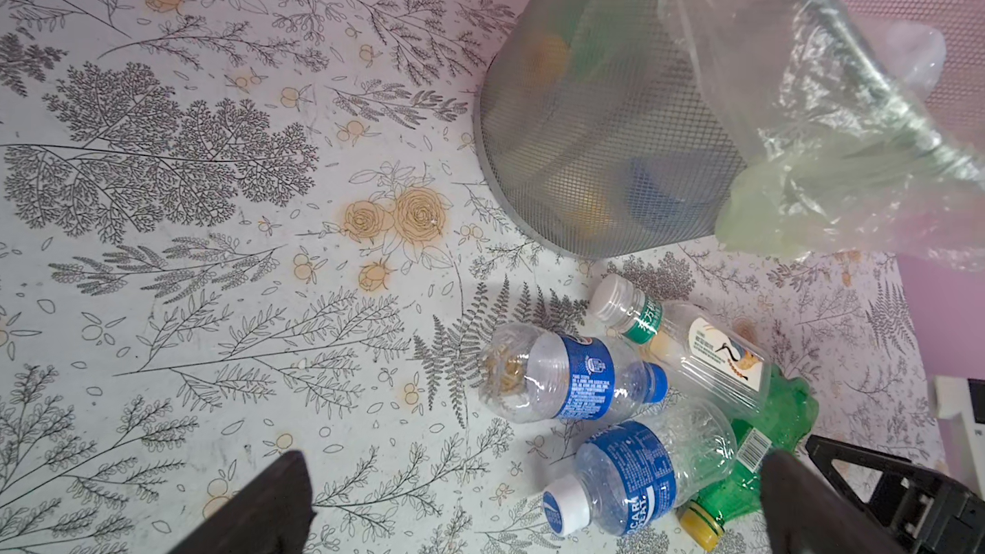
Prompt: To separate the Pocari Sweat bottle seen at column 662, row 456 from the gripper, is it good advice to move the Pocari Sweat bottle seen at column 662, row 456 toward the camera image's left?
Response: no

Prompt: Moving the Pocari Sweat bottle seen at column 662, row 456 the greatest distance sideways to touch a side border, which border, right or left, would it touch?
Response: left

